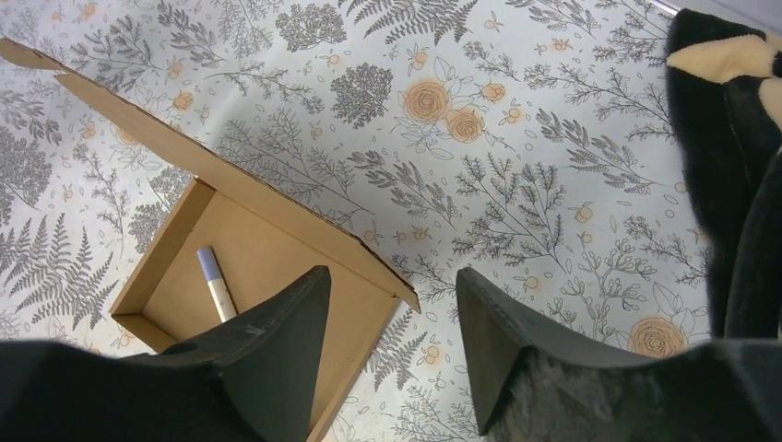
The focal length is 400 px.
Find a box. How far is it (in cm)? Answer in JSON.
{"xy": [269, 238], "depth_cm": 34.7}
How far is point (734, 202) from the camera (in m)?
0.285
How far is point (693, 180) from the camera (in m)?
0.300
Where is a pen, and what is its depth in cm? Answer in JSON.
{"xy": [219, 290], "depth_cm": 34.0}
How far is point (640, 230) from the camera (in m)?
0.303
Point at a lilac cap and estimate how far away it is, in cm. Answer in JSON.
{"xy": [207, 260], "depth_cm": 34.6}
